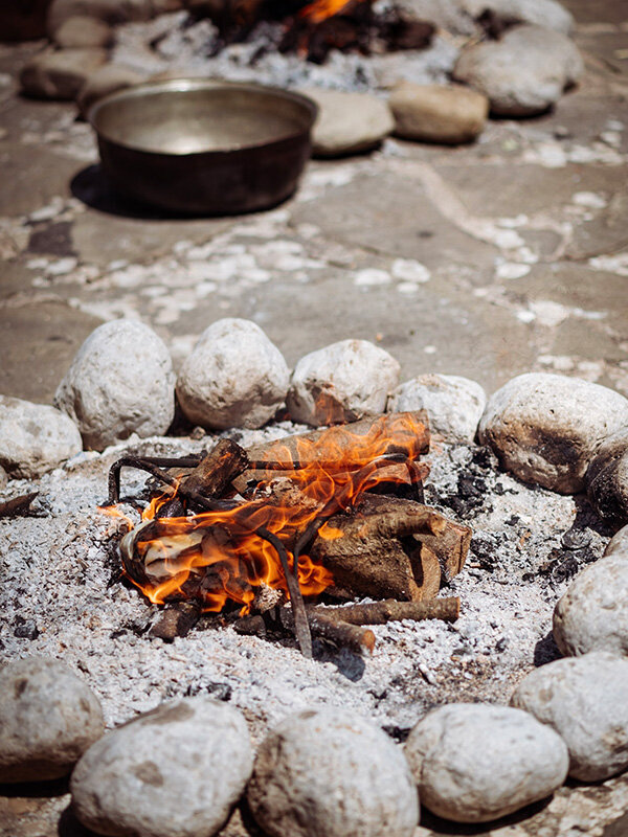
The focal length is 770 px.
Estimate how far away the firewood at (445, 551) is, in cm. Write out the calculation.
Edges: (418, 534), (447, 583)
Actual size ≈ 20.7 cm
Apparent size = sqrt((447 - 418)^2 + (583 - 534)^2) = 57 px
Distance from the camera = focal length * actual size / apparent size = 770 * 20.7 / 57 = 279.6 cm
